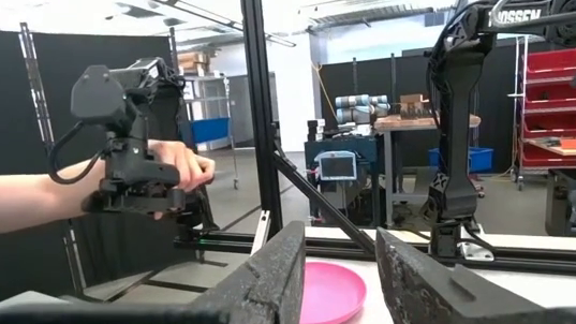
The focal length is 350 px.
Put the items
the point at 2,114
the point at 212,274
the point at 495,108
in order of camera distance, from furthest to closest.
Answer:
the point at 495,108, the point at 212,274, the point at 2,114

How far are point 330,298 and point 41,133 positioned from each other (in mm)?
2157

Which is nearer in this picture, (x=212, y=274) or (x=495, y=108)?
(x=212, y=274)

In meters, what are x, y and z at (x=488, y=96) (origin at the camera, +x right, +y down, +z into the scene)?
(2.053, -0.673, 3.462)

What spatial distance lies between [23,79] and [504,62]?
12.886 feet

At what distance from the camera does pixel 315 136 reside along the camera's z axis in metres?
2.82

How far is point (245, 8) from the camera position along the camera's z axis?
0.69 metres

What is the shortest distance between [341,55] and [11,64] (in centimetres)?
386.4

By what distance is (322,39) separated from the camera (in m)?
5.01

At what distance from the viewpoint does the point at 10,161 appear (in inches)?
76.79

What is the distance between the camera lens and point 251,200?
4.04 metres

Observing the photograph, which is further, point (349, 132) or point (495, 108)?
point (495, 108)

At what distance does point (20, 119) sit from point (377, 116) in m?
2.40

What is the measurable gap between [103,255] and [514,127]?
3807 millimetres

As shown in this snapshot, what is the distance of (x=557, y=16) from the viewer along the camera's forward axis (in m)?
0.35

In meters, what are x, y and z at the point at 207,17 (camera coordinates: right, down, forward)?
(-1.048, -1.886, 4.630)

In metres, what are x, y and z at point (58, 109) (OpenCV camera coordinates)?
(-1.367, -0.308, 2.116)

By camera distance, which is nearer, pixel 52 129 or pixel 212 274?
pixel 52 129

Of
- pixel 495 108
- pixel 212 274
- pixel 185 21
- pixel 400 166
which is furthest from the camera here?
pixel 185 21

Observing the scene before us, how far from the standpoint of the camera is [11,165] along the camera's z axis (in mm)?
1954

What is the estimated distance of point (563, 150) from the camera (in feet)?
7.53

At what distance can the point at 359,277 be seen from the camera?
1.882 ft

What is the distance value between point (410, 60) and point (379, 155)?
4.809ft
